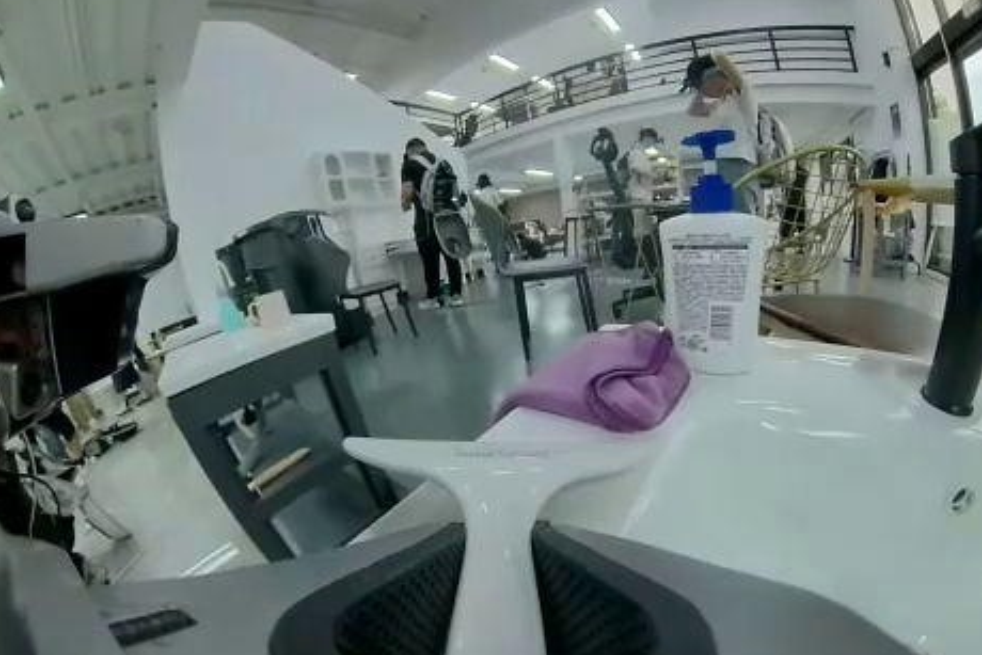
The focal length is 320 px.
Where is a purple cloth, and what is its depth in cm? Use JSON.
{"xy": [607, 387], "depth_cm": 19.1}
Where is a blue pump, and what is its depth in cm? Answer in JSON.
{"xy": [711, 195], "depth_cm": 17.9}
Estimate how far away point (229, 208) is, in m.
1.959
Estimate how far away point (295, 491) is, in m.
0.670
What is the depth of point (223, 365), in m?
0.524
